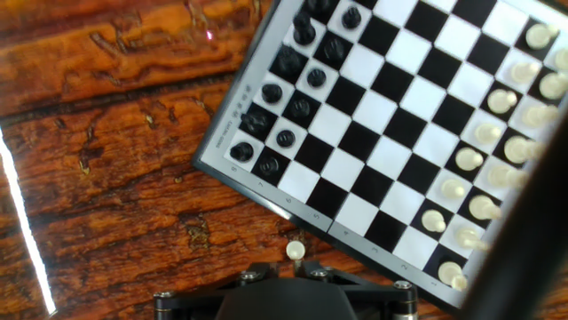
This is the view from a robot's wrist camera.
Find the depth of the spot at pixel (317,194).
283 mm
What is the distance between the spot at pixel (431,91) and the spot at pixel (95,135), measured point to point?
252 mm
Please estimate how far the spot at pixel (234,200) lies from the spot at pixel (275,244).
45 mm
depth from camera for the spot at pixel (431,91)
271 mm
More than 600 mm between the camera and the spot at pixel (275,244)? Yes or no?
No
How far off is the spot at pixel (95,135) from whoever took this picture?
313 mm
